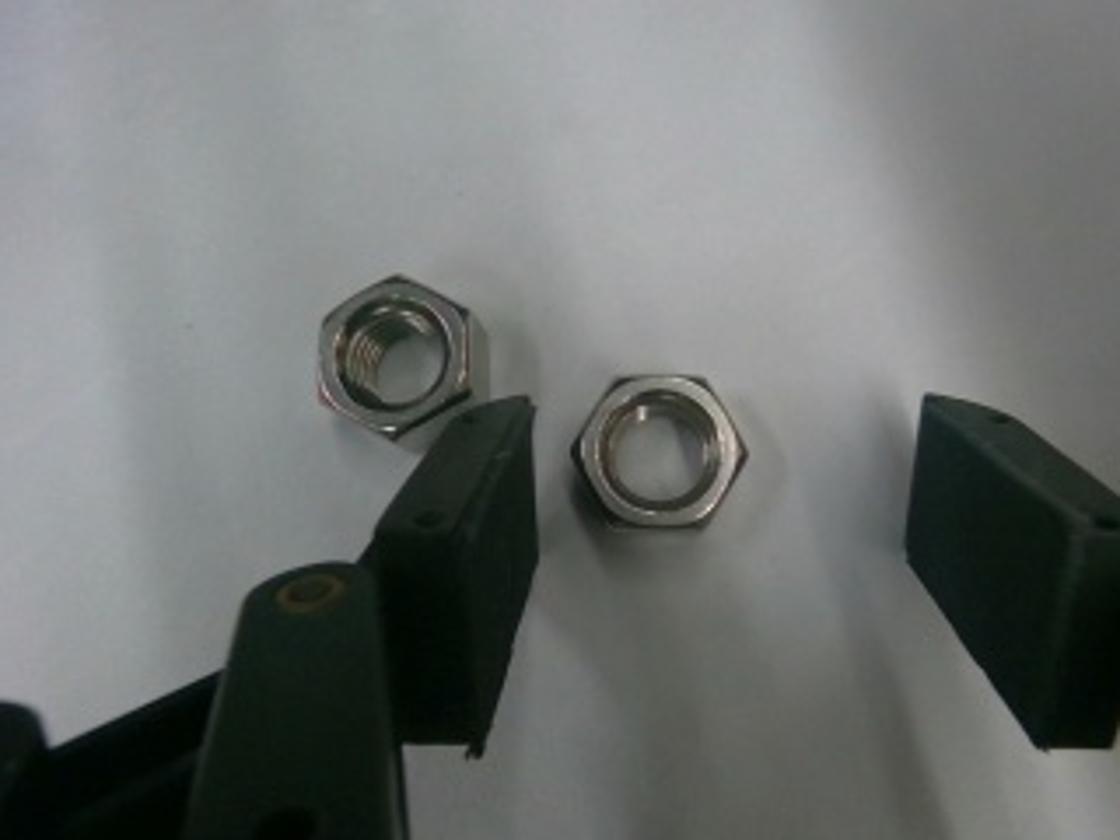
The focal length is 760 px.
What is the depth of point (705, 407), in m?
0.10
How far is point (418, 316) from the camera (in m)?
0.10
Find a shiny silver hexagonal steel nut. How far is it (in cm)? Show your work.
Position in the image: (677, 397)
Edge pixels: (572, 451), (747, 451)
Span in the image = 747 - 572 = 175 px
Actual span ≈ 2.3 cm
Distance = focal length × actual span / span in the image = 760 × 2.3 / 175 = 10.0 cm
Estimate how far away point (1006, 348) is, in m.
0.11
